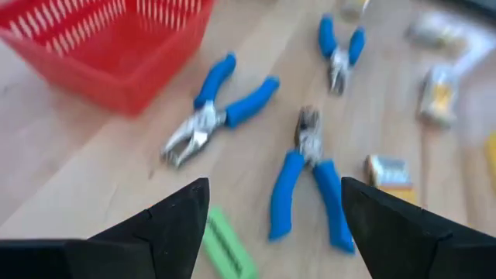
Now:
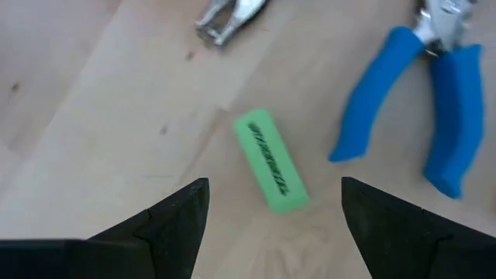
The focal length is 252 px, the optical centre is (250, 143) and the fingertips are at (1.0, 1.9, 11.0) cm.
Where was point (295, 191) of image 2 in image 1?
[249, 266]
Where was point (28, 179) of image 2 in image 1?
out of view
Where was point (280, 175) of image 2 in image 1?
[235, 258]
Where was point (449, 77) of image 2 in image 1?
[323, 176]
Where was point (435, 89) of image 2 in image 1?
[320, 186]
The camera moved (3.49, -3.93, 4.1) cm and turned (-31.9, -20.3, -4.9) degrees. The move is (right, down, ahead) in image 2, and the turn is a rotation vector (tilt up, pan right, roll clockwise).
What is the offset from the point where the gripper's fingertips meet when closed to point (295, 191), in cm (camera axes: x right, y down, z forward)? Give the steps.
Match in image 1: (249, 266)
Lens distortion: small
Without the rotation = (249, 266) rotated by (31.9, 20.3, 4.9) degrees = (335, 122)
Shift in y = 122 − 191 = -69 px
Pixels from centre = 122 − 143 = -21 px
Depth = (focal length × move down − pixels from centre × move ahead) / shift = (252 × (-3.93) − (-21) × 4.1) / (-69) = (-990.36 − (-86.1)) / (-69) = -904.26 / (-69) = 13.1 cm
Right of the camera = (x − centre x) × depth / focal length = (295 − 250) × 13.1 / 252 = 2.3 cm
Down from the camera = (y − centre y) × depth / focal length = (191 − 143) × 13.1 / 252 = 2.5 cm
Offset = (right, down, depth) − fingertips = (2.3, 2.5, 13.1) − (1.0, 1.9, 11.0) = (1.3, 0.6, 2.1) cm
Between the fingers? no
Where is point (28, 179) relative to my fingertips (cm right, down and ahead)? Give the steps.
Match in image 1: out of view, so can't triangulate
Depth by eye ≈ 17.3 cm
Right of the camera ≈ -15.4 cm
Down from the camera ≈ 2.5 cm
Offset = (right, down, depth) − fingertips = (-15.4, 2.5, 17.3) − (1.0, 1.9, 11.0) = (-16.4, 0.6, 6.3) cm
Between the fingers? no
